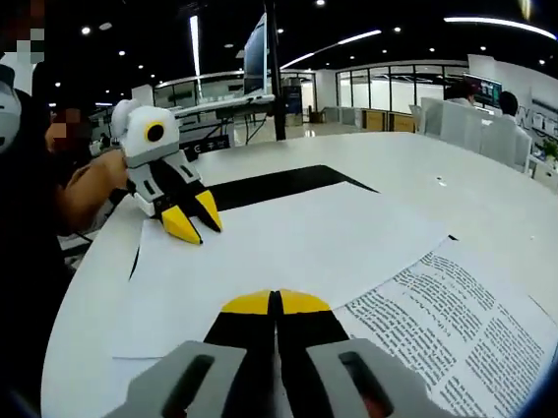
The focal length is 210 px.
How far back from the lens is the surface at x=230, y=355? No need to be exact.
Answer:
52 millimeters
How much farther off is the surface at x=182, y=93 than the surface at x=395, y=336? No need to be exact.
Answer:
4922 millimeters
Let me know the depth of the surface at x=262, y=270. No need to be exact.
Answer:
160 millimeters
